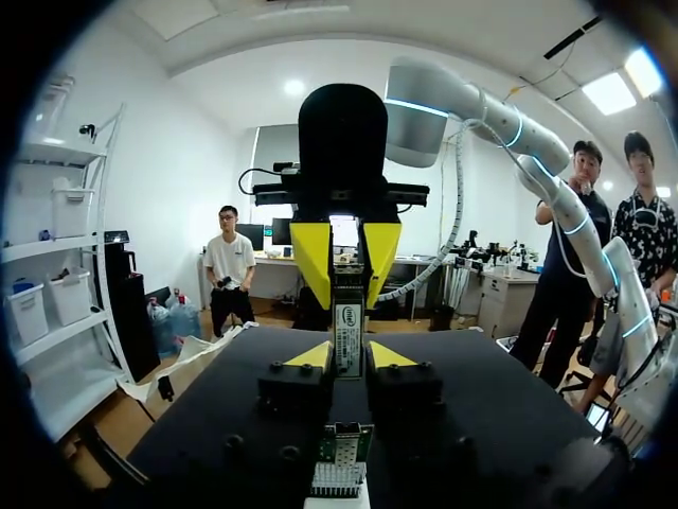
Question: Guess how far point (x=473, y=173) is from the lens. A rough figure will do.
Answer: 8 ft

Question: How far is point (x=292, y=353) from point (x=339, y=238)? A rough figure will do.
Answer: 8 ft

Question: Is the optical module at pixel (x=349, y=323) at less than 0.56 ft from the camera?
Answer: yes

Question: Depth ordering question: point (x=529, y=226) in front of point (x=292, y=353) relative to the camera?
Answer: no

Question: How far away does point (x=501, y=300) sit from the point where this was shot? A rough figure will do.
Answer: 5 ft

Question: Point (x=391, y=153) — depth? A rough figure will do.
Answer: 1 ft

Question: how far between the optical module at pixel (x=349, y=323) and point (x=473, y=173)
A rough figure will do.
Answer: 11 ft

